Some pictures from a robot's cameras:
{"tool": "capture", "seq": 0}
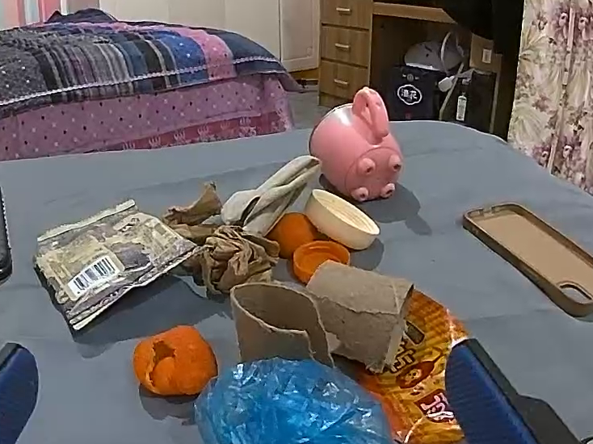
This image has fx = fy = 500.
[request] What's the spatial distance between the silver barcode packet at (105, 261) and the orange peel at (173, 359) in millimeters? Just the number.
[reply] 100
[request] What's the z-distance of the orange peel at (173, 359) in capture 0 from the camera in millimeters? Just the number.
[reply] 244
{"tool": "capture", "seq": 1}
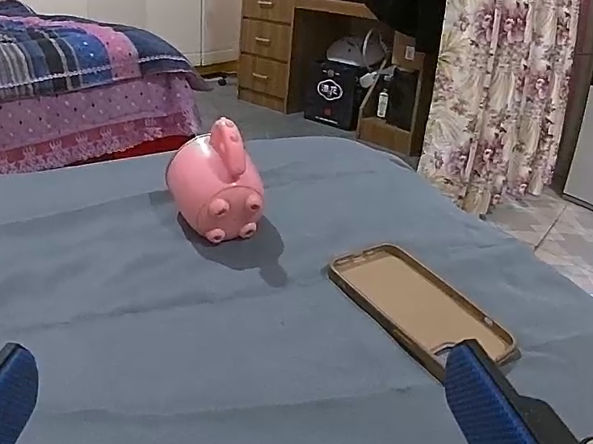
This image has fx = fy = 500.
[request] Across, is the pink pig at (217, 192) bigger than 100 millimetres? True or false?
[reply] False
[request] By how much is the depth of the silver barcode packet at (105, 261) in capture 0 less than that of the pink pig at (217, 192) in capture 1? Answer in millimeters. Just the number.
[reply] 80
